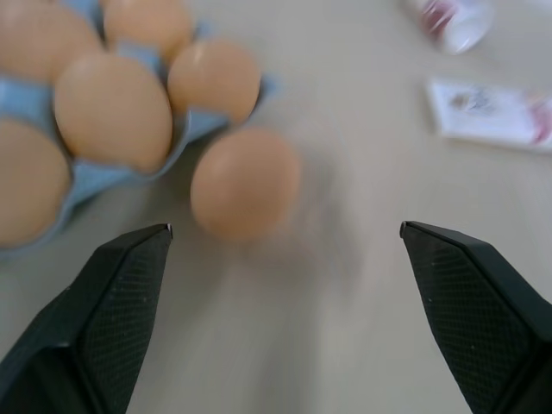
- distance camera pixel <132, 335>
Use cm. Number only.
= 7
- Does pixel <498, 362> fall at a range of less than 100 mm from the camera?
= yes
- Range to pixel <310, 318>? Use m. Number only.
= 0.14
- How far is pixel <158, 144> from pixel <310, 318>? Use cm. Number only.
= 9
